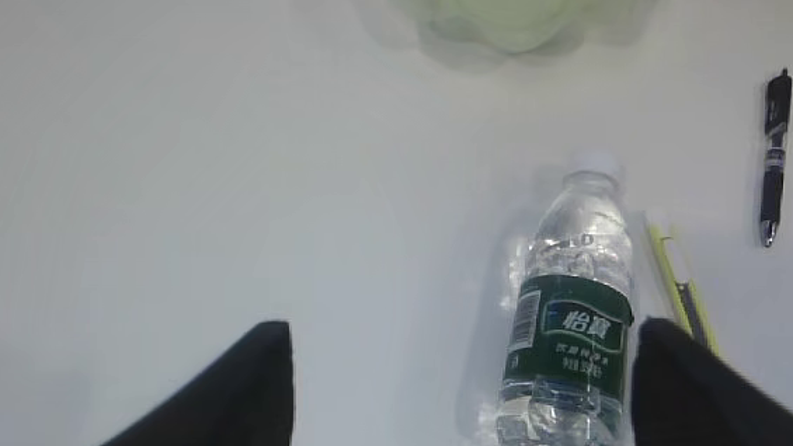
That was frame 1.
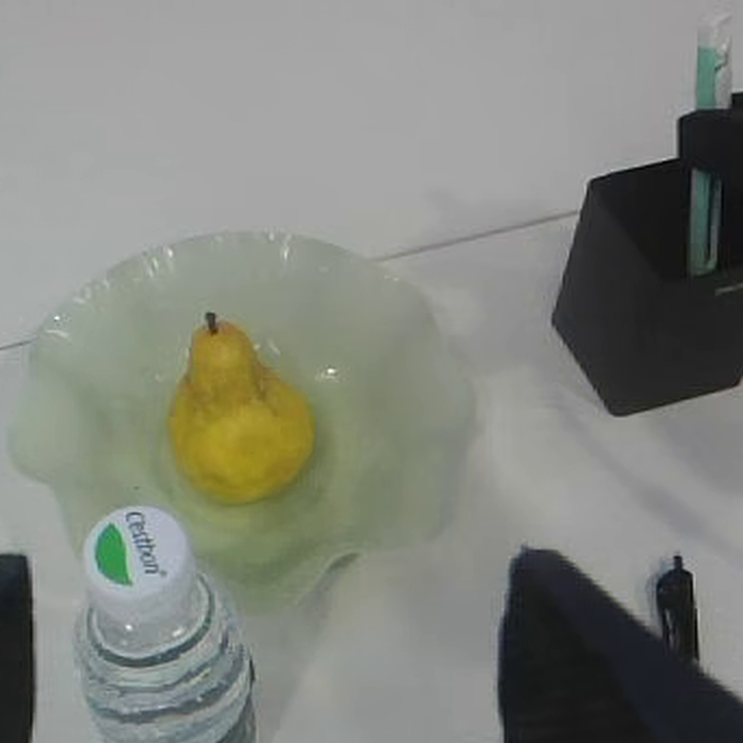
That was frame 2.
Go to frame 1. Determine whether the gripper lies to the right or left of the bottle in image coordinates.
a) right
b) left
b)
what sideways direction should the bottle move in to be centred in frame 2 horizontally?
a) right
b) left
a)
